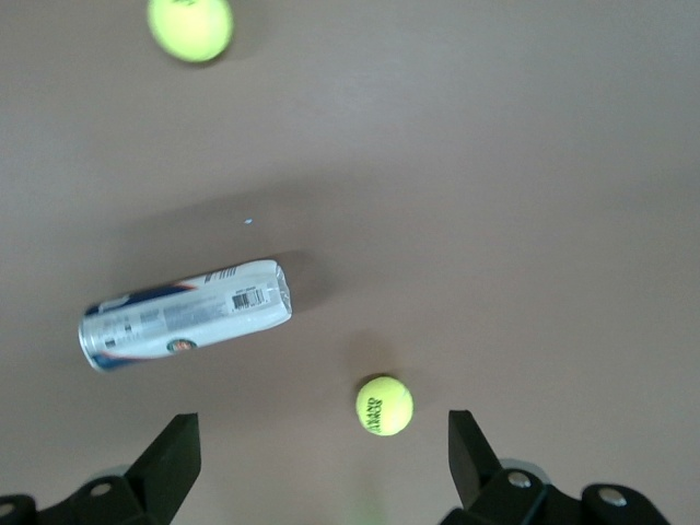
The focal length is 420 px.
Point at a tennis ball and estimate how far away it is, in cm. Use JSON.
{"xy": [193, 30], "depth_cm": 37.1}
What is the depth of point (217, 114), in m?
0.442
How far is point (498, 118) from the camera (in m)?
0.461
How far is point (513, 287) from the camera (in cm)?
52.2
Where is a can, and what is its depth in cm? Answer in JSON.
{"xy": [234, 301], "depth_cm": 43.0}
